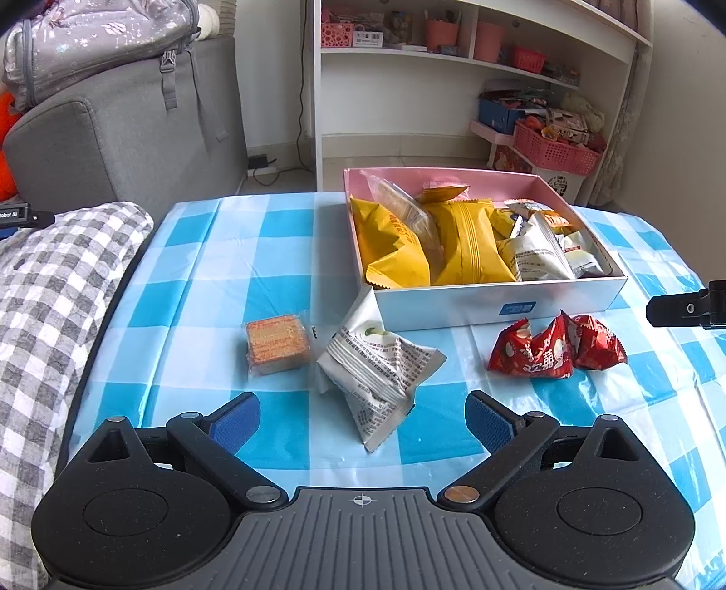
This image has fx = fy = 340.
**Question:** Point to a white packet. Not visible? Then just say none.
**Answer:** 376,368

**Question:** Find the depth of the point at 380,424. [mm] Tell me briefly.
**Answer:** 196 mm.

